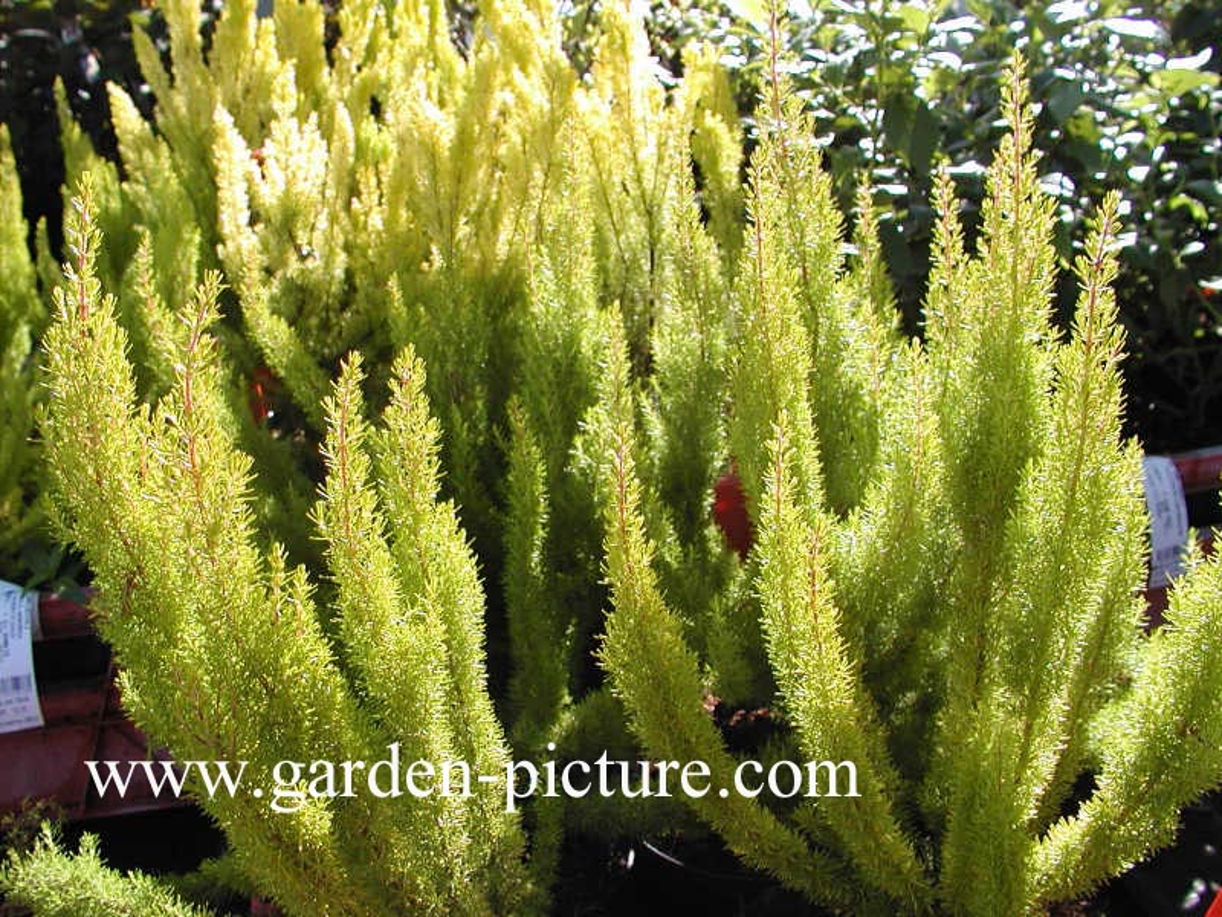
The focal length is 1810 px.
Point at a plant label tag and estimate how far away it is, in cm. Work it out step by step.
Pixel: (1164, 518)
Opposite edges: (1161, 456), (1169, 583)
Apparent size = sqrt((1169 - 1161)^2 + (583 - 456)^2) = 127 px
Physical size: about 7.5 cm
Depth = focal length * physical size / apparent size = 1810 * 7.5 / 127 = 106.9 cm
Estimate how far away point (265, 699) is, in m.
0.752
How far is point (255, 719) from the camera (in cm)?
74.9
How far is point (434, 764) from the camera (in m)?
0.764
